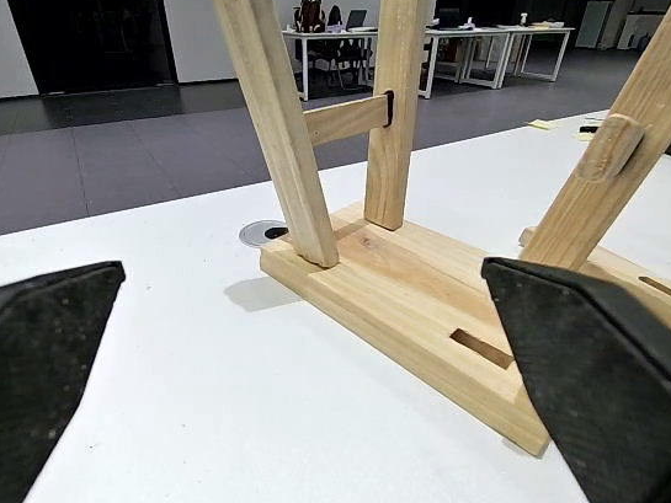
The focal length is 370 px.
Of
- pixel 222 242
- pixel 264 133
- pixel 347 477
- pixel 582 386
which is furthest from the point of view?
pixel 222 242

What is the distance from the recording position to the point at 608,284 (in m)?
0.068

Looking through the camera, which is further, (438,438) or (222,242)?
(222,242)

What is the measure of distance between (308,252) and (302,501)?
0.587ft

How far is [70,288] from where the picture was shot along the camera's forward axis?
76mm

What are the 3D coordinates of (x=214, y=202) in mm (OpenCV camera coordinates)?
(-157, -64, 481)

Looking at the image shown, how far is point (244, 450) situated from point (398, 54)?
0.293 meters

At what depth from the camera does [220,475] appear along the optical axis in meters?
0.188

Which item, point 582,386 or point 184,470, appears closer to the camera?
point 582,386

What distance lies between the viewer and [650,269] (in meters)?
0.357

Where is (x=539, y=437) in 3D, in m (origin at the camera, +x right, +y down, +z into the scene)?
(0.106, 0.097, 0.195)

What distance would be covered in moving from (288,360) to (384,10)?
0.881ft

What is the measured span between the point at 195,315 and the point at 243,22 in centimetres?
20.8

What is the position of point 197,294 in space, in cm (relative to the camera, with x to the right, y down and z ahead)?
(-12.0, 3.7, 32.0)

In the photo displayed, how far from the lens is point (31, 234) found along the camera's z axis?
39.7cm

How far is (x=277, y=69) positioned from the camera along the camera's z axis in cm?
22.1

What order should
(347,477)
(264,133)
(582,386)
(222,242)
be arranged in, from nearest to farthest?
1. (582,386)
2. (347,477)
3. (264,133)
4. (222,242)

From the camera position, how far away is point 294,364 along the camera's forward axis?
0.826 feet

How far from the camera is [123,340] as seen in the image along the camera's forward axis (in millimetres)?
271

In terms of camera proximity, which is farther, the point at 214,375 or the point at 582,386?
the point at 214,375

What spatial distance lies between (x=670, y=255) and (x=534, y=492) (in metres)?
0.329

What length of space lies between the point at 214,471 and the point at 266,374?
6.6 cm

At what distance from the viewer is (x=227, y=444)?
0.662ft
